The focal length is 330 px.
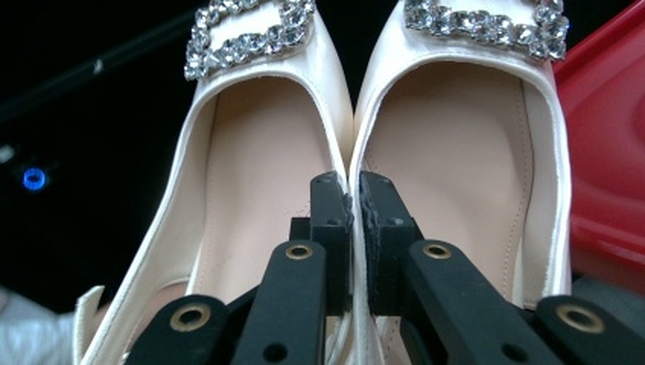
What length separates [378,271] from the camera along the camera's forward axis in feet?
0.27

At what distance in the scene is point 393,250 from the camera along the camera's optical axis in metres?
0.08

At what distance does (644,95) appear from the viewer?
0.38 meters

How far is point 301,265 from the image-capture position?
0.07 m

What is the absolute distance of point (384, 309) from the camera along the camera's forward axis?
3.27 inches

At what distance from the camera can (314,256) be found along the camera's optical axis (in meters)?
0.07

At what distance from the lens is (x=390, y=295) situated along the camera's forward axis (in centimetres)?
8.2

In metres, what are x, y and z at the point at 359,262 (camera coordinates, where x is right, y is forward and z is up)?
(0.011, 0.092, -0.022)

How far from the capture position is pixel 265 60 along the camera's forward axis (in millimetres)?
152

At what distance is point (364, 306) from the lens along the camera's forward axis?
0.287 feet
